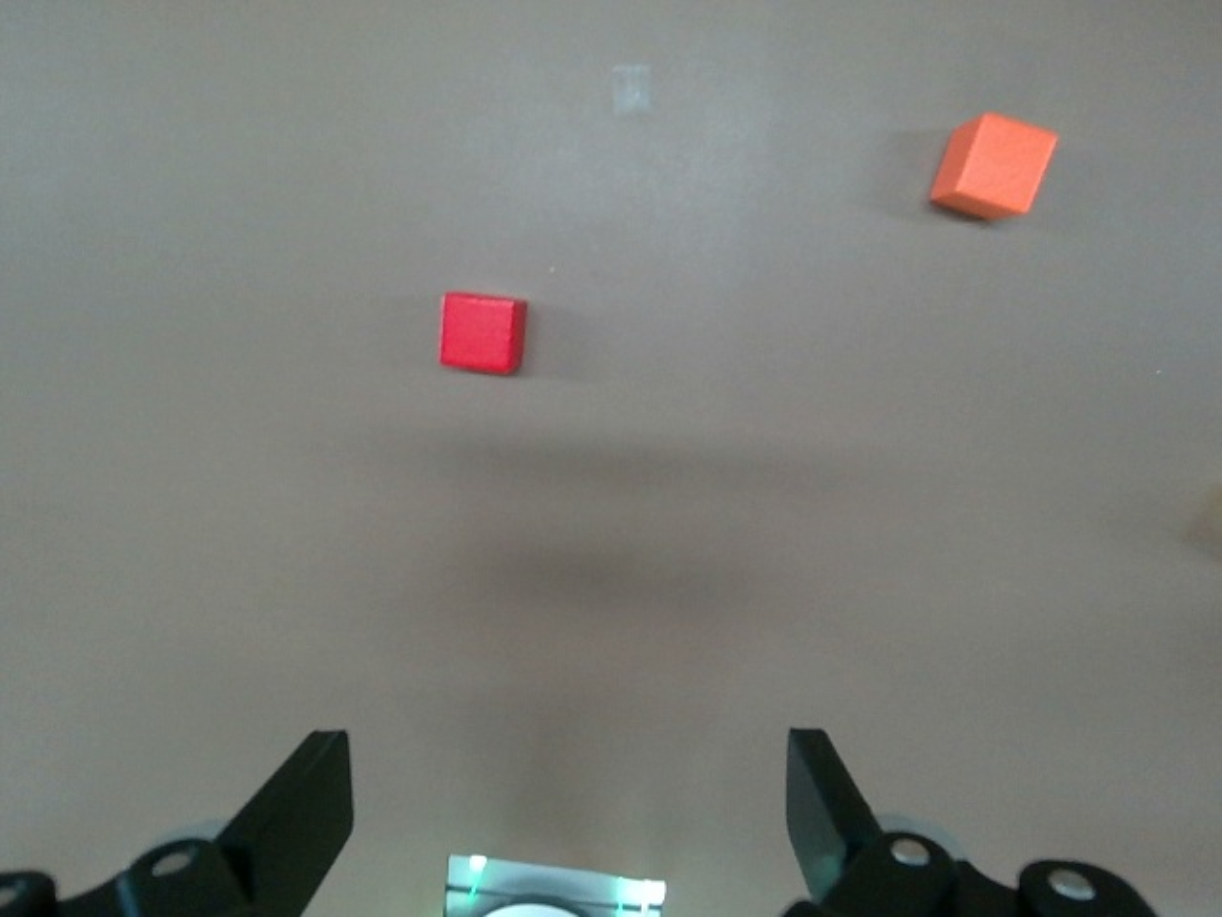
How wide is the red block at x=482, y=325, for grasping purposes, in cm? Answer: The red block at x=482, y=325 is roughly 5.5 centimeters across.
